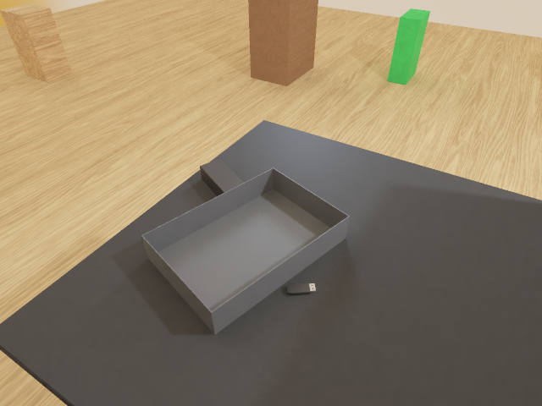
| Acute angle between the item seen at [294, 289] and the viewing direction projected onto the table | 84 degrees |
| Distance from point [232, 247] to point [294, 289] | 5.6 inches |
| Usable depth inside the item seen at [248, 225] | 2.0 inches |
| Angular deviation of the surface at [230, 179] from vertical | 90 degrees |
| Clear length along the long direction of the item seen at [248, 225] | 11.2 inches |
